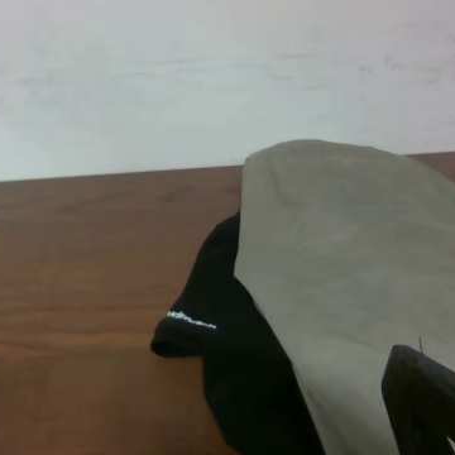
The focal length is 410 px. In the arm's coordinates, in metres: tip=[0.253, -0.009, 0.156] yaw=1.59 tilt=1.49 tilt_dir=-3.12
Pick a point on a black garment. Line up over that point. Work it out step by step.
Black garment: pixel (236, 334)
Where the gripper would land: below the image
Error right in the image ≈ 0.025 m
Error up in the image ≈ 0.158 m
Image right, in the arm's axes = (cos(yaw), sin(yaw)) = (cos(1.59), sin(1.59)) = (-0.019, 1.000)
Image up, in the arm's axes = (-sin(yaw), cos(yaw)) = (-1.000, -0.019)
Move = error right × image right + error up × image up = 0.025 × (-0.019, 1.000) + 0.158 × (-1.000, -0.019) = (-0.158, 0.022) m
Goal = tip + move = (0.253, -0.009) + (-0.158, 0.022) = (0.095, 0.013) m
Distance to move = √((-0.158)² + 0.022²) = 0.160 m
Lined up before the move (within 0.02 m)? 0.160 ≥ 0.02, so no
